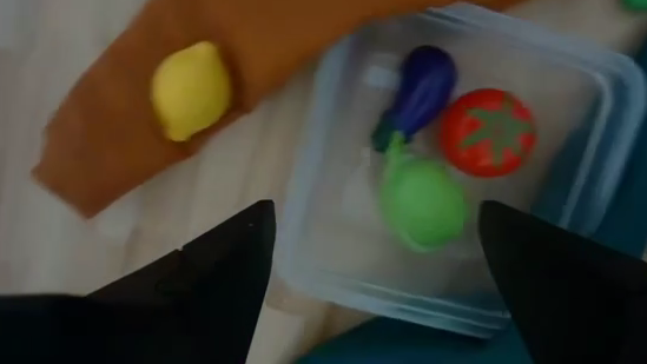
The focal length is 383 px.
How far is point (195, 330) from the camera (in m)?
0.062
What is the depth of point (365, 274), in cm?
28.0
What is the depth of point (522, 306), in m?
0.086
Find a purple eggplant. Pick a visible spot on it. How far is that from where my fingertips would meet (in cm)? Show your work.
Where the fingertips would meet: pixel (379, 222), depth ≈ 11.0 cm
Purple eggplant: pixel (415, 91), depth ≈ 23.1 cm
Ahead = object depth - fingertip depth = 23.1 - 11.0 = 12.1 cm
Right of the fingertips ≈ 3.3 cm
Down from the fingertips ≈ -5.8 cm
Distance = √(ahead² + right² + down²) = √(12.1² + 3.3² + (-5.8)²) = 13.8 cm
